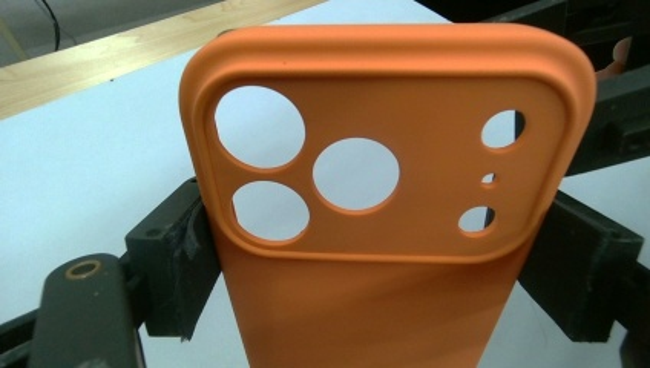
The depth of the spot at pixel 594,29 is 5.1 in.
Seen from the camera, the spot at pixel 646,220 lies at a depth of 11.4 in.
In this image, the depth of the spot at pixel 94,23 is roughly 58.1 in.
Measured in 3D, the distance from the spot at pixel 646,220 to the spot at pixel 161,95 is 17.6 in.
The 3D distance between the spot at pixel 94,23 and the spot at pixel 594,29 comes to 74.1 in.
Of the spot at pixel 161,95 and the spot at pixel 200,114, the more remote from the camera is the spot at pixel 161,95.
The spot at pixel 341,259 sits 2.7 in from the camera.
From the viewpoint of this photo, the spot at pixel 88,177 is 9.7 in away.
